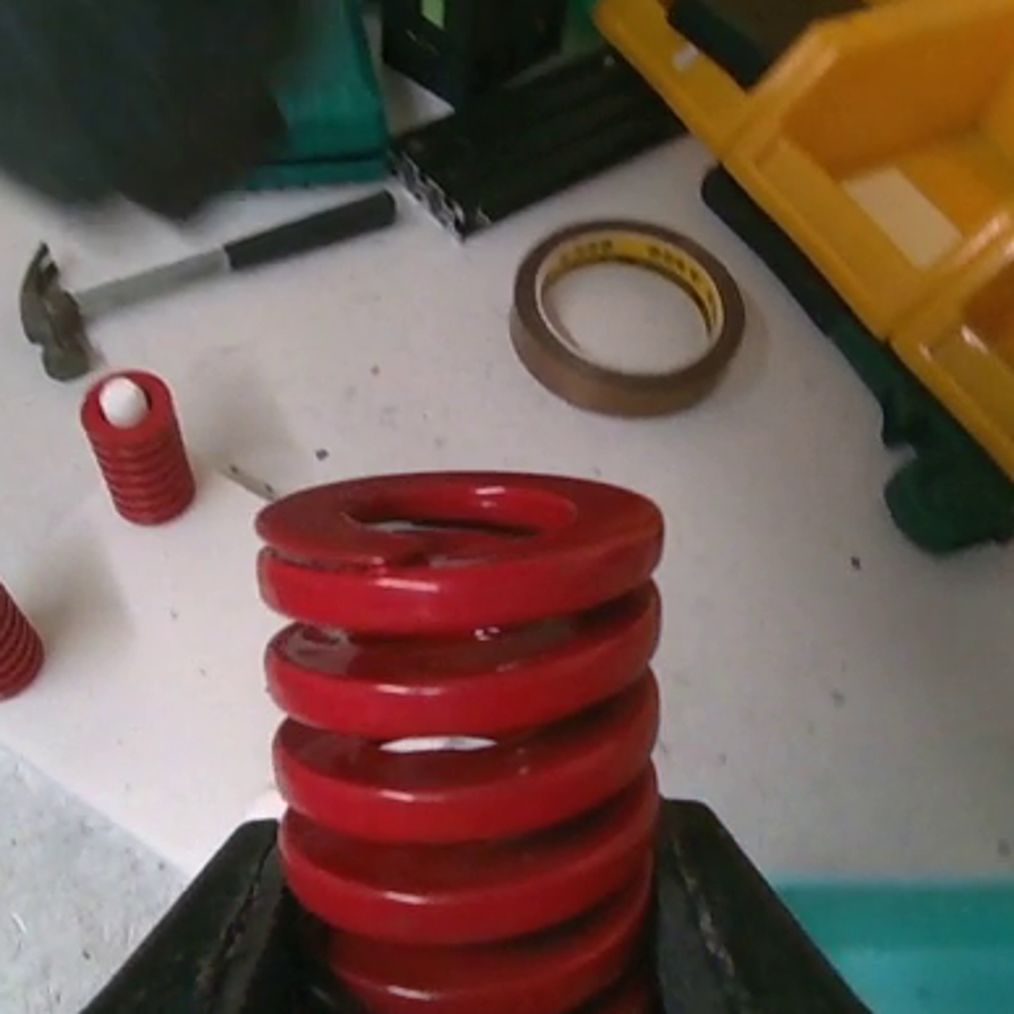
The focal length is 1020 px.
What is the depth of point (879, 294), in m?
0.416
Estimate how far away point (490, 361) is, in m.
0.430
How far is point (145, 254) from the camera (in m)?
0.448
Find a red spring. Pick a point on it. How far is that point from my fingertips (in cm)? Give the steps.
Where the fingertips would meet: pixel (457, 861), depth: about 9.6 cm
Red spring: pixel (463, 686), depth: about 7.4 cm
Ahead = object depth - fingertip depth = 7.4 - 9.6 = -2.2 cm
Right of the fingertips: about 0.0 cm
Down from the fingertips: about -2.0 cm
Distance = sqrt(ahead^2 + right^2 + down^2) = sqrt((-2.2)^2 + 0.0^2 + (-2.0)^2) = 3.0 cm
